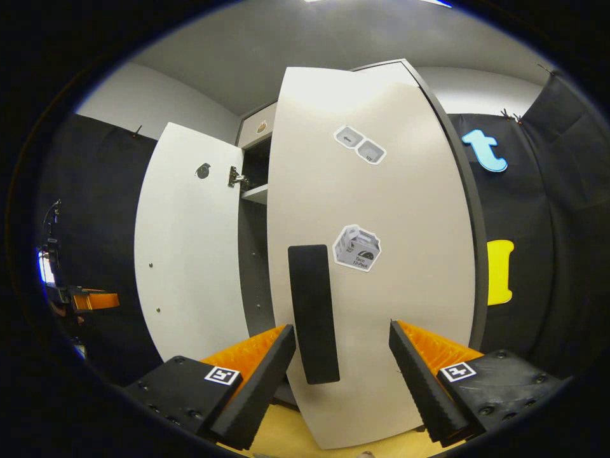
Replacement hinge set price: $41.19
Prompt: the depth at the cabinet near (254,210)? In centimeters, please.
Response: 54.5

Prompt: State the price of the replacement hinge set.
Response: $41.19

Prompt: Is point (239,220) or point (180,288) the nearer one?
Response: point (180,288)

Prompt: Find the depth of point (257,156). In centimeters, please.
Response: 57.3

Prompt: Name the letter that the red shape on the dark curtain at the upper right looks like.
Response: It's blue, and looks like a t.

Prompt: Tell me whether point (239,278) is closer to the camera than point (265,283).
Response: Yes

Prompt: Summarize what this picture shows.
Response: A fisheye view shows two gripper fingers in front of a pale cabinet with one door open, with dark curtains hanging on either side.

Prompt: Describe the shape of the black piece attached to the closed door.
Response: It is a long, upright rectangle.

